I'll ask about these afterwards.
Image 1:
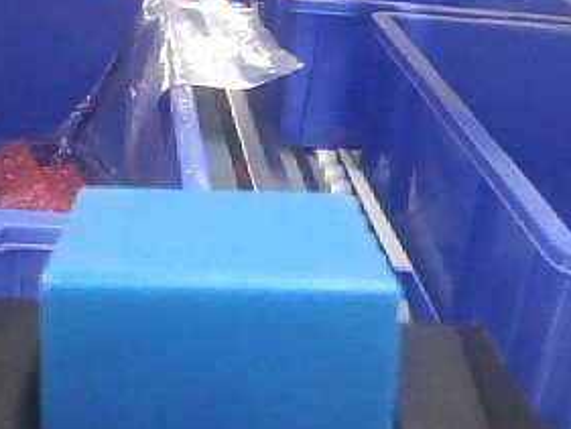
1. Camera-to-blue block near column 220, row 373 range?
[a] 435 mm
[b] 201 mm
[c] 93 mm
[c]
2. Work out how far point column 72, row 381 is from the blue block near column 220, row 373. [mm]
14 mm.
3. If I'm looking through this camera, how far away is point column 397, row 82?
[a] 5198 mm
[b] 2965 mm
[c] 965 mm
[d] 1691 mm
[c]
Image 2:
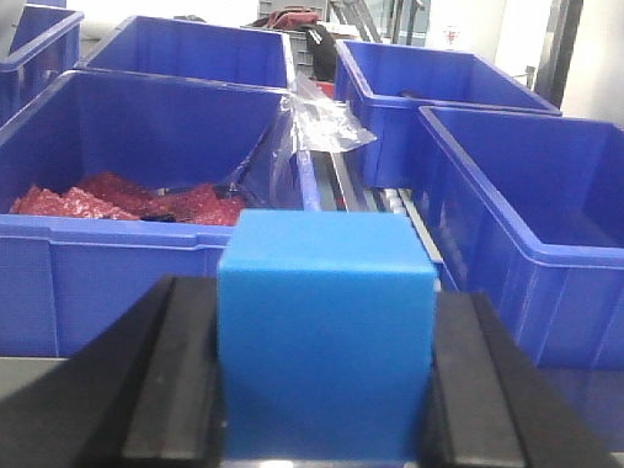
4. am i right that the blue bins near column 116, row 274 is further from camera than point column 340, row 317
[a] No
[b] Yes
[b]
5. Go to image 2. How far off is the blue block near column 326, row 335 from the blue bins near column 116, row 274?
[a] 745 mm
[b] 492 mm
[b]
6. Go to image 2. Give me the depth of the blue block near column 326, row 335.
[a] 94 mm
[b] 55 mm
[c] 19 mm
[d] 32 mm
[a]
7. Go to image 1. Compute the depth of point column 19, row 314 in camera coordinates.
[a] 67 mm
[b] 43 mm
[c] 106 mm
[c]
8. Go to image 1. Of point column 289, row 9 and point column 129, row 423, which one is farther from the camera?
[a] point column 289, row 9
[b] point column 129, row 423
[a]
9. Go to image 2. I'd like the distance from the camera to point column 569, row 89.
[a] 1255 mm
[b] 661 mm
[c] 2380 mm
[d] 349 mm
[a]
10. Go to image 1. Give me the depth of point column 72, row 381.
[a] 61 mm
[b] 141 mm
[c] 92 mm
[c]
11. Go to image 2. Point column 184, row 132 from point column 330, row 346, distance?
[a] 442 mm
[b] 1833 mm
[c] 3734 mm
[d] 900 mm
[d]
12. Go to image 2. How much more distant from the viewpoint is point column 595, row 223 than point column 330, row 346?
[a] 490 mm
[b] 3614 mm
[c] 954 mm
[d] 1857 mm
[c]
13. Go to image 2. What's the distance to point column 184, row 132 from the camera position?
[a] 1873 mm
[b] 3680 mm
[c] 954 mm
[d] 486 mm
[c]
